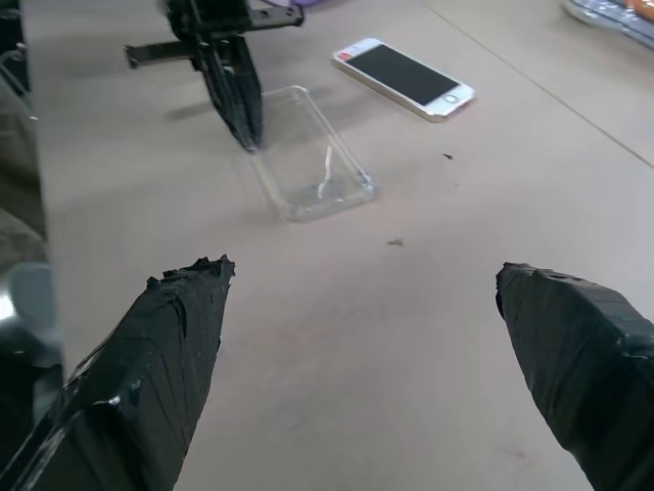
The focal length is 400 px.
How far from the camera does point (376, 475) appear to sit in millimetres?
155

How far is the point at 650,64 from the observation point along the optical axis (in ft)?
1.18

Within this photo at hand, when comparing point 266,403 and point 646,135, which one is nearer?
point 266,403

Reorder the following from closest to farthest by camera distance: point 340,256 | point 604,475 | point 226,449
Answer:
point 604,475 → point 226,449 → point 340,256

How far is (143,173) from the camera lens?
0.26 meters

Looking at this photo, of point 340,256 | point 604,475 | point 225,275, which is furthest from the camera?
point 340,256

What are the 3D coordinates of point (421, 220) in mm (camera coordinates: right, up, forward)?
(59, 14, 239)

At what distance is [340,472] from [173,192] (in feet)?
0.60

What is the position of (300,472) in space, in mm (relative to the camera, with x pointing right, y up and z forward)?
(-8, -89, 156)

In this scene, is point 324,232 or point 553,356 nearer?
point 553,356

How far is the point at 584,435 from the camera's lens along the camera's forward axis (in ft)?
0.22

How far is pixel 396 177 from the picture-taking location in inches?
10.32

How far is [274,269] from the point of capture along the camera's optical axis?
0.22 metres

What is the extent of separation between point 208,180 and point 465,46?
0.28 m

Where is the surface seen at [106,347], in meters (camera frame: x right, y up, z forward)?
(-0.033, -0.016, 0.061)

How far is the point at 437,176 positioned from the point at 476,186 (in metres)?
0.03

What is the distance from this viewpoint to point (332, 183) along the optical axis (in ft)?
0.84

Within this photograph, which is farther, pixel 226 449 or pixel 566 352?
pixel 226 449

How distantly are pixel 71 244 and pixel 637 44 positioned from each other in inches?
20.13

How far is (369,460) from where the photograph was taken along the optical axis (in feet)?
0.52

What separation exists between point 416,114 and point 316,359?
8.21 inches

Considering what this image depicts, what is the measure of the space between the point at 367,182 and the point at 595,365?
0.667 feet

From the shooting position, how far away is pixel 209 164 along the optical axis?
26.3cm
